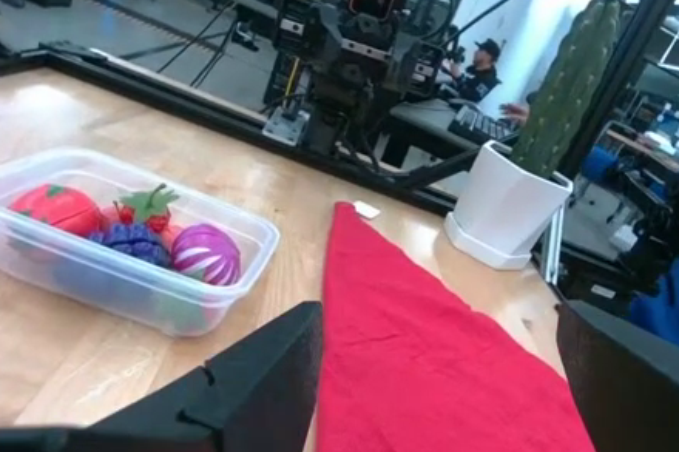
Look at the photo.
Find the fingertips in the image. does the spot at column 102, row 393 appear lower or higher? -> Lower
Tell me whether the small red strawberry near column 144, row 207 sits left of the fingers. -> Yes
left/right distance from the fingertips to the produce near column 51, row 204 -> 22.6 cm left
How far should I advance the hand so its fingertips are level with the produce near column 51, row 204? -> Approximately 19.7 cm
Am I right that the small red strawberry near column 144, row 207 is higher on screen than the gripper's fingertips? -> Yes
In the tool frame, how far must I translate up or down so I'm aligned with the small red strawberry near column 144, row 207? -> 4.1 cm down
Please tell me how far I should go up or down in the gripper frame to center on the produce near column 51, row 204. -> 2.7 cm down
